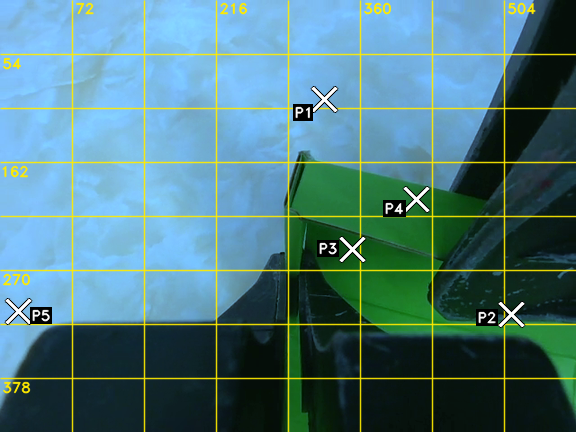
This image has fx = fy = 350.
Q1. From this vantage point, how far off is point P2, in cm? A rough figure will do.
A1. 9

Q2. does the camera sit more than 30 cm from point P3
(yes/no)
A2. No

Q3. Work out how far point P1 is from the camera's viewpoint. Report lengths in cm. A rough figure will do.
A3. 20

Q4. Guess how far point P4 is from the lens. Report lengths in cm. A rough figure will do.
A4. 10

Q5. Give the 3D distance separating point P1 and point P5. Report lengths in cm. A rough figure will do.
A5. 19

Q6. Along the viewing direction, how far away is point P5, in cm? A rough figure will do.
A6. 17

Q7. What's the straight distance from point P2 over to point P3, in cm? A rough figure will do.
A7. 6

